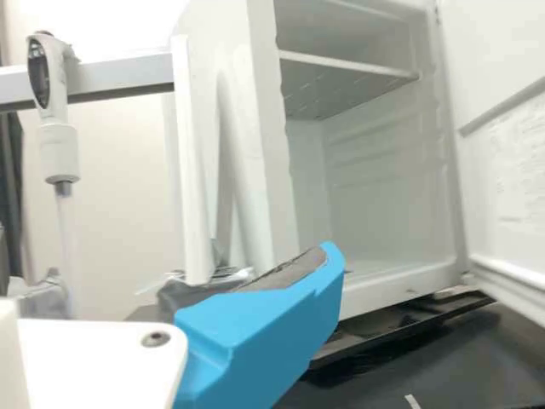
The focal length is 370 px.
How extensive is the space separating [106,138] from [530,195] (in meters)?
1.01

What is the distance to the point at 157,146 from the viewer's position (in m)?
1.04

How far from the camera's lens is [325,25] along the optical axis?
0.53 meters

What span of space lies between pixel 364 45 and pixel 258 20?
0.27 m

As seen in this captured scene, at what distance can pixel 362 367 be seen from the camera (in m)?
0.38

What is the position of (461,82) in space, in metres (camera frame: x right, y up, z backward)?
(0.234, 0.154, -0.473)

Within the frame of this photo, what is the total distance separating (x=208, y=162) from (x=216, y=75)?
0.11 metres

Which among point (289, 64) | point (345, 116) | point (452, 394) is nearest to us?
point (452, 394)

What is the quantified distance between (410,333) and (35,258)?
3.558 feet

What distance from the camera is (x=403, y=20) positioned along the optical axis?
54.6 centimetres

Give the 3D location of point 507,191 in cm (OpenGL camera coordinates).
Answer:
(23.9, 1.3, -38.8)

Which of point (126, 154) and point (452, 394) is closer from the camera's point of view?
point (452, 394)

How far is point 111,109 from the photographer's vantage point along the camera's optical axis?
3.432 ft

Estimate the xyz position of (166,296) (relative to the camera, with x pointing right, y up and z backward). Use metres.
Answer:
(-0.101, -0.085, -0.344)

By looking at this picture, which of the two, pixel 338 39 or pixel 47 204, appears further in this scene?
pixel 47 204

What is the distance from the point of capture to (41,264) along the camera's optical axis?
108.9 centimetres

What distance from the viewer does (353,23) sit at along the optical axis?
53.4 cm

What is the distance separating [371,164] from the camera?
2.117 ft

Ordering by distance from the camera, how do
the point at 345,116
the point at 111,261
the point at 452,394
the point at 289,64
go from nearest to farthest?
1. the point at 452,394
2. the point at 289,64
3. the point at 345,116
4. the point at 111,261

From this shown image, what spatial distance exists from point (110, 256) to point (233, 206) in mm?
729

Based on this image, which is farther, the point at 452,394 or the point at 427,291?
the point at 427,291

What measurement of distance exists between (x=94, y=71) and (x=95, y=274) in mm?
781

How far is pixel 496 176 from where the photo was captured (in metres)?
0.41
